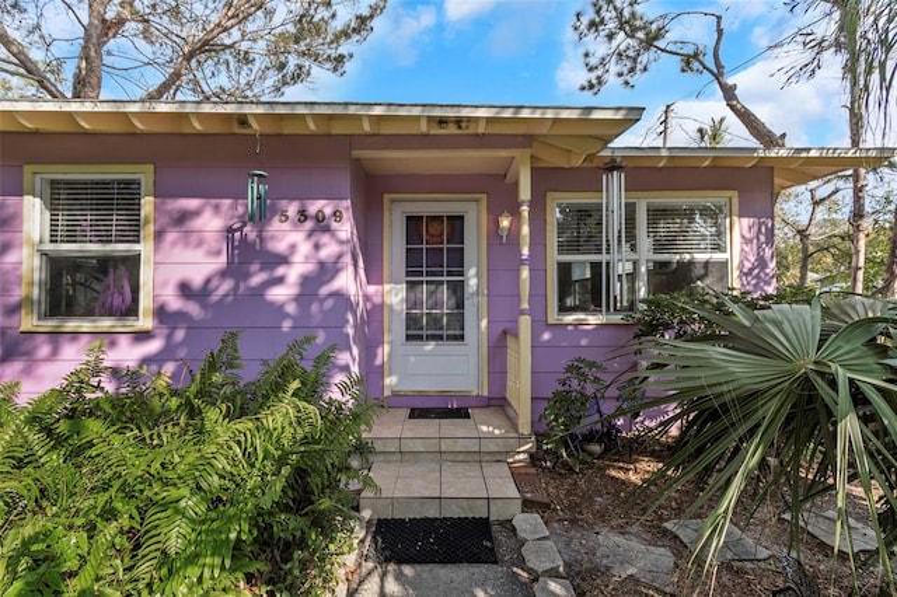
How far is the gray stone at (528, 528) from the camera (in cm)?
261.4
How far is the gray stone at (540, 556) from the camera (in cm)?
230.1
